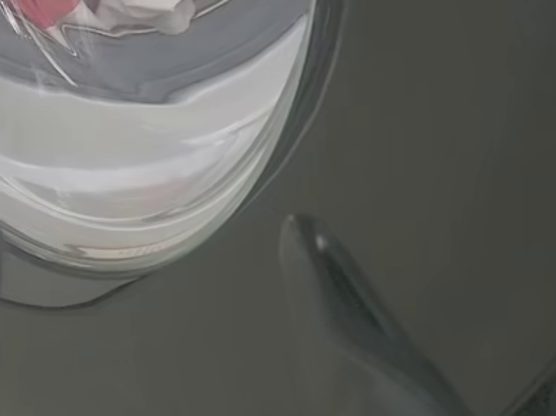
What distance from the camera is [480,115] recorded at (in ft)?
0.510

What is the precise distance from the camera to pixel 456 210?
166mm

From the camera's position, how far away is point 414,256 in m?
0.176

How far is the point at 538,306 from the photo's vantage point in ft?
0.528

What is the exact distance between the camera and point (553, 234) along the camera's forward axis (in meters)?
0.154

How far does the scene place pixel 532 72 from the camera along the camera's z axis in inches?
5.70
